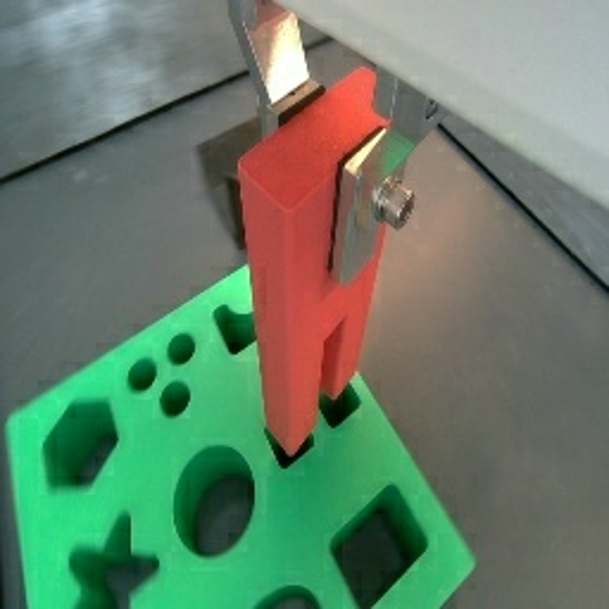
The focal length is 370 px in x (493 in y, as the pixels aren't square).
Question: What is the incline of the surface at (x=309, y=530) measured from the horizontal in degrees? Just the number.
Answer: 1

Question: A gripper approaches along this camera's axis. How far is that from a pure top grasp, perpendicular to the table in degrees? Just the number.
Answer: 36

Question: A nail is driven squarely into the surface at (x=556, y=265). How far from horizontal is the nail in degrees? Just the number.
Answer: 90

